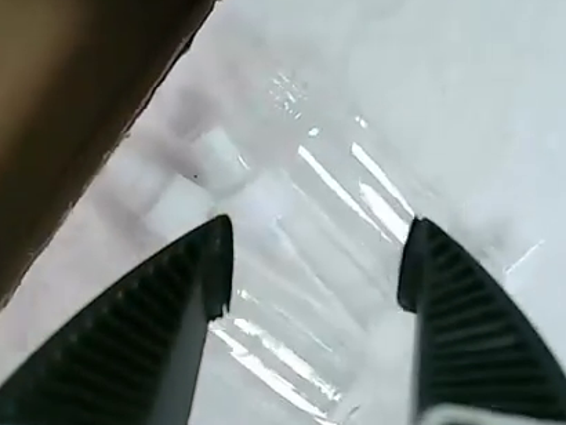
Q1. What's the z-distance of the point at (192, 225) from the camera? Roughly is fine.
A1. 23 cm

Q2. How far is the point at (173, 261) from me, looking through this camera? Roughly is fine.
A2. 12 cm

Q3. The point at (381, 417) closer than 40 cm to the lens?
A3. yep

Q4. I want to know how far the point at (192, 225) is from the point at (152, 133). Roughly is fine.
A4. 4 cm

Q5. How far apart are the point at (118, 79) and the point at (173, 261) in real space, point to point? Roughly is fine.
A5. 11 cm

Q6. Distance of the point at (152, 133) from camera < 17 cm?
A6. nope

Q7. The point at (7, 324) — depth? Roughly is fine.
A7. 22 cm

